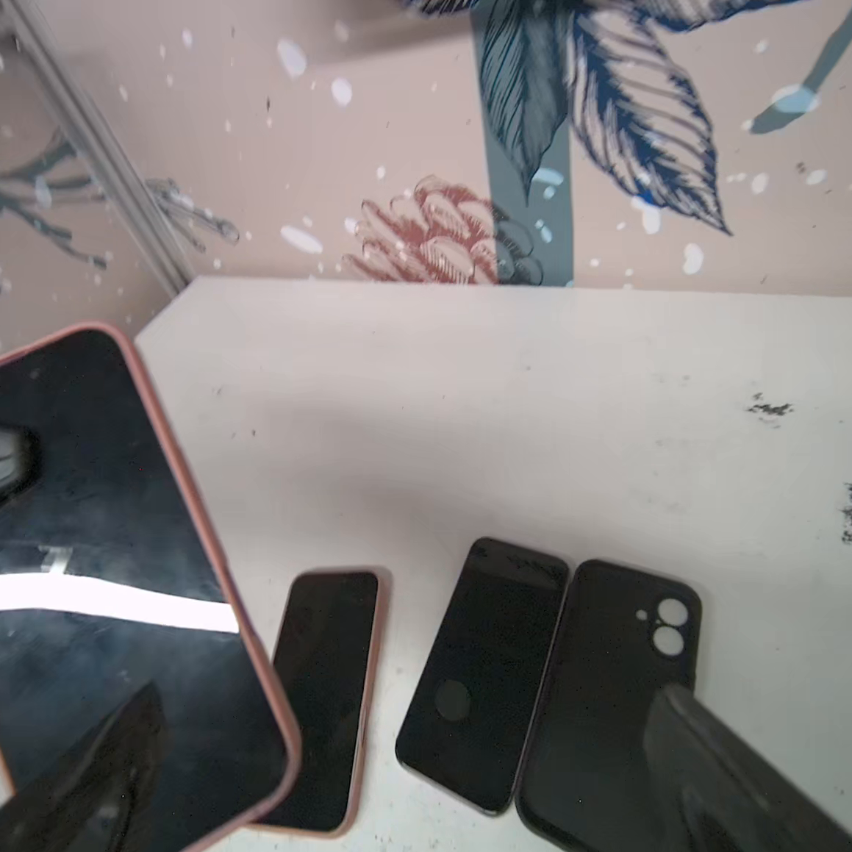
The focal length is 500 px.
**Question:** Which way along the image's horizontal axis does the black case @ (614, 684) need to go to meet the dark phone? Reply with left or right.
**Answer:** left

**Question:** With fingers that open to 0.09 meters, is the dark phone too wide for the gripper to close around it?
**Answer:** no

